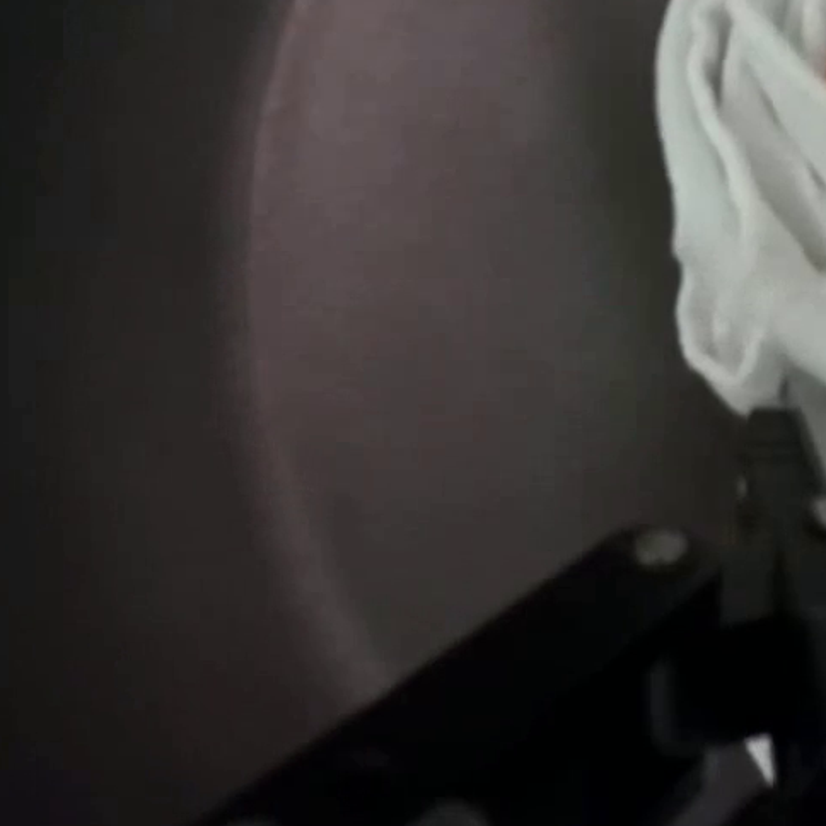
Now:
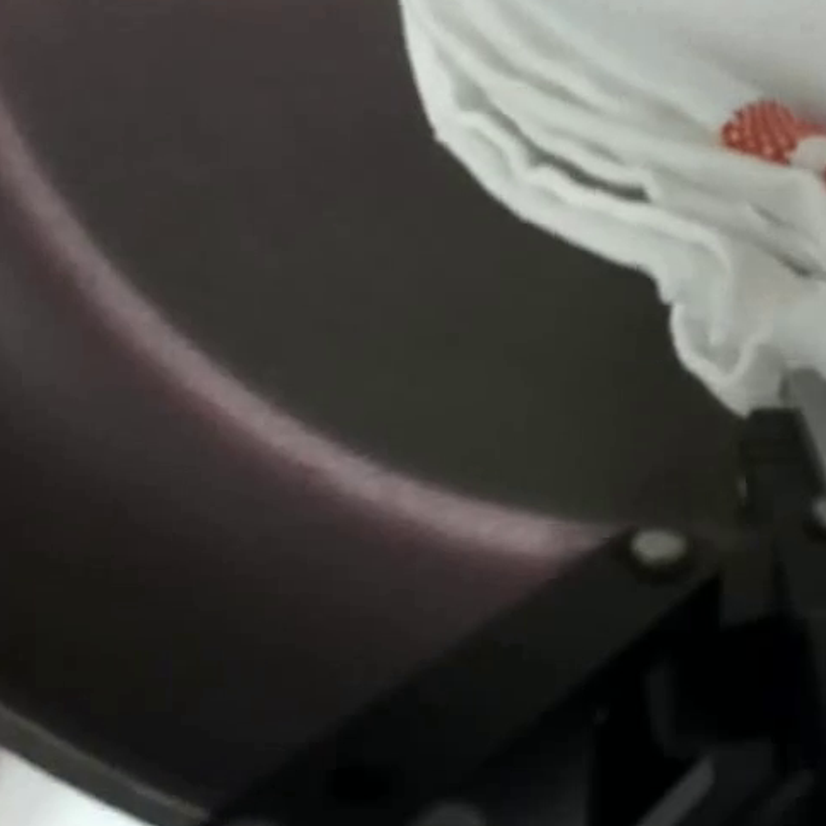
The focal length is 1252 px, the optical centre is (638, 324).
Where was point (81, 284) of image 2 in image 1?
hidden
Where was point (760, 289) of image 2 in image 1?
moved
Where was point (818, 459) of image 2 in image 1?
on the gripper
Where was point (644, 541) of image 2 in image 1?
on the gripper
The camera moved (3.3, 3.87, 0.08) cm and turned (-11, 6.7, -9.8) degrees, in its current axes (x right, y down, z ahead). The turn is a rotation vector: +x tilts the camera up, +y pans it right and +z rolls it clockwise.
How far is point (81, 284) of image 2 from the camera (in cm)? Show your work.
Match in image 1: hidden, so can't triangulate
Estimated depth ~ 21.1 cm
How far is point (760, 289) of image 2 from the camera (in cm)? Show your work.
Match in image 1: it moved, so can't triangulate
Estimated depth ~ 16.5 cm
